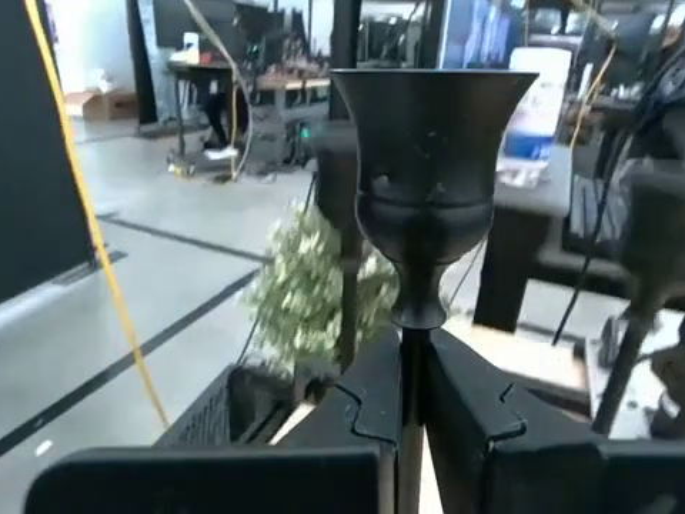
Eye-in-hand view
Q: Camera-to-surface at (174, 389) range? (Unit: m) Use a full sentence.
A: The range from the camera to the surface at (174, 389) is 1.72 meters.
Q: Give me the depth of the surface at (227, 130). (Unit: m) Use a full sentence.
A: The surface at (227, 130) appears at a camera distance of 4.44 meters.
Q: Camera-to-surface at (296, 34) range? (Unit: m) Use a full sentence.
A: Measured from the camera, the surface at (296, 34) is 4.23 meters away.
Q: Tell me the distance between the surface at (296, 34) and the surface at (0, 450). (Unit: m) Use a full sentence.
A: As the crow flies, the surface at (296, 34) to the surface at (0, 450) is 3.88 meters.
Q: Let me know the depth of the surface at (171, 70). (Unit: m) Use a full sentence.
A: Seen from the camera, the surface at (171, 70) lies at a depth of 4.31 meters.
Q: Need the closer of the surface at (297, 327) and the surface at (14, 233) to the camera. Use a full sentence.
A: Depth-wise, of the surface at (297, 327) and the surface at (14, 233), the nearer is the surface at (297, 327).
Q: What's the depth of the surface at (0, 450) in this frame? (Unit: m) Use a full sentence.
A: The surface at (0, 450) sits 1.43 meters from the camera.
